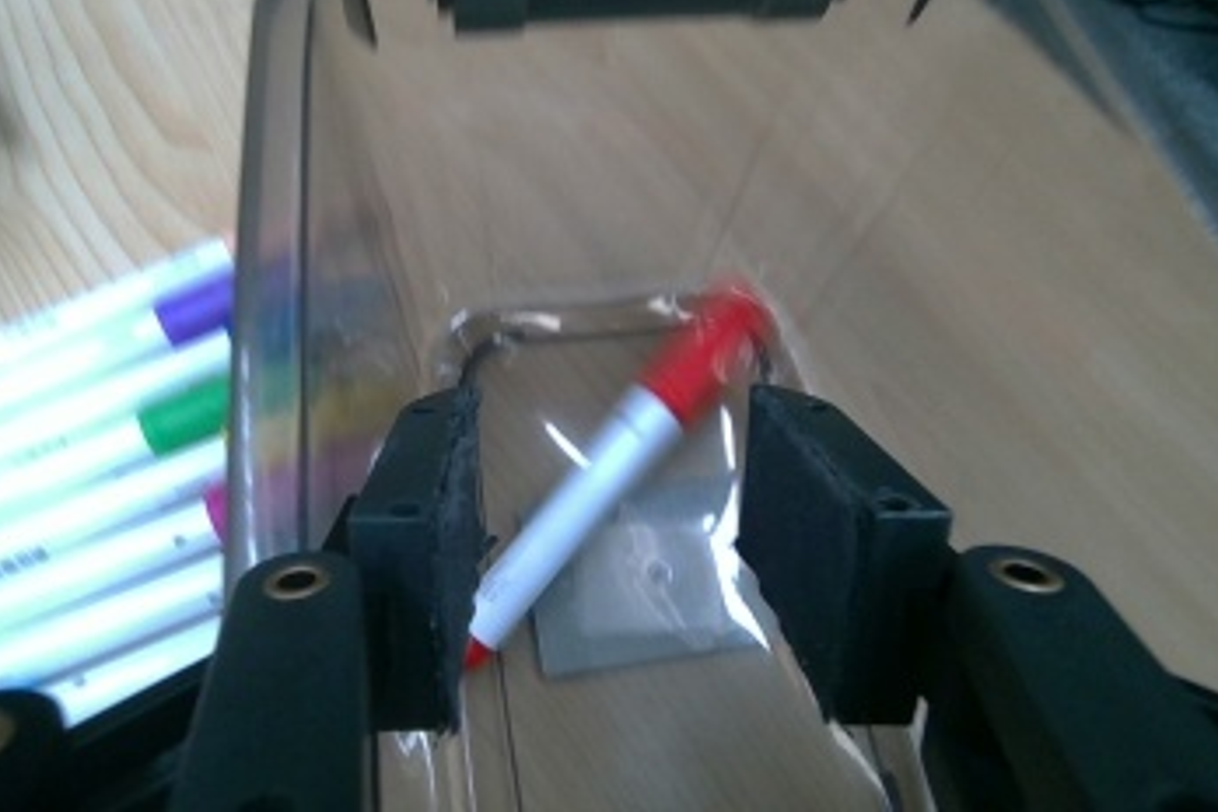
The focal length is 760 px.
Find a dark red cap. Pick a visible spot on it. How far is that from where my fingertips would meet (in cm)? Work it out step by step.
Where the fingertips would meet: pixel (608, 436), depth ≈ 11.2 cm
Dark red cap: pixel (687, 376), depth ≈ 24.8 cm
Ahead = object depth - fingertip depth = 24.8 - 11.2 = 13.6 cm
Right of the fingertips ≈ 3.7 cm
Down from the fingertips ≈ -1.2 cm
Total distance = sqrt(ahead^2 + right^2 + down^2) = sqrt(13.6^2 + 3.7^2 + (-1.2)^2) = 14.1 cm
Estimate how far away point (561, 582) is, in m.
0.22
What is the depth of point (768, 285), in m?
0.26
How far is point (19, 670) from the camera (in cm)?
18.9
